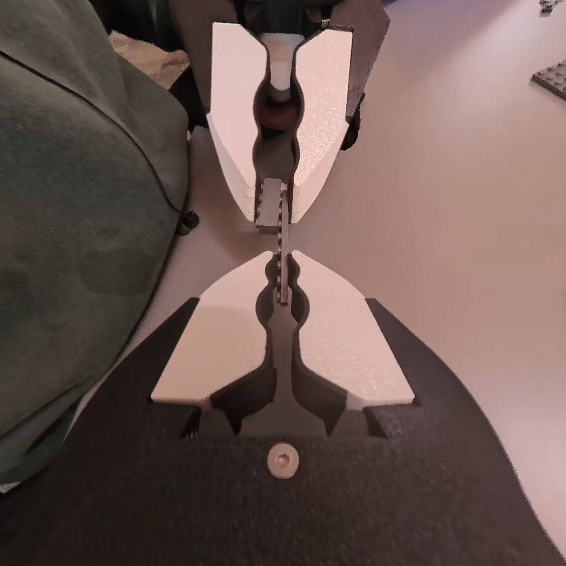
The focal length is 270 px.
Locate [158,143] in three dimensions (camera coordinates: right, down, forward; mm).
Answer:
(-101, -114, 214)

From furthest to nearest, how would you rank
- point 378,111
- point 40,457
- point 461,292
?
point 378,111 → point 40,457 → point 461,292

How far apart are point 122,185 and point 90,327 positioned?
9.4 cm

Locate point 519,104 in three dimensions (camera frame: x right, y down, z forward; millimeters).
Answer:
(186, -141, 205)

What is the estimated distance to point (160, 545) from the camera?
4.2cm

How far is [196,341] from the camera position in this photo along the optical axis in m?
0.079

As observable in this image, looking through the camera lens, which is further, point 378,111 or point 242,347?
point 378,111

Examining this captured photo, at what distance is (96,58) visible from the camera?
18.0 centimetres

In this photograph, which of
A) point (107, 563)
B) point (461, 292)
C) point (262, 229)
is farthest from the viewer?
point (461, 292)

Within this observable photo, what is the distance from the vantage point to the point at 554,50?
0.217 m

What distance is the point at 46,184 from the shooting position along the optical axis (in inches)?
5.59

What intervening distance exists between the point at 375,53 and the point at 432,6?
271mm

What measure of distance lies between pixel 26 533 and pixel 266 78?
164 mm

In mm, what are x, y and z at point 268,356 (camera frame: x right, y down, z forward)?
(-4, 20, 75)

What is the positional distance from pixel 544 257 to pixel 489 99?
14.6 centimetres

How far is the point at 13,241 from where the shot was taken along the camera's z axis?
0.136m

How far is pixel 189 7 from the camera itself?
120 mm

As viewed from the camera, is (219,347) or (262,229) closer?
(219,347)

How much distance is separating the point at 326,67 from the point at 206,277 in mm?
154

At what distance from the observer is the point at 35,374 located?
156mm

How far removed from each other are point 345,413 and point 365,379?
12mm

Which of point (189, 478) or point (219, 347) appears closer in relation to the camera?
point (189, 478)

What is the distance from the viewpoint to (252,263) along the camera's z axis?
11.5cm
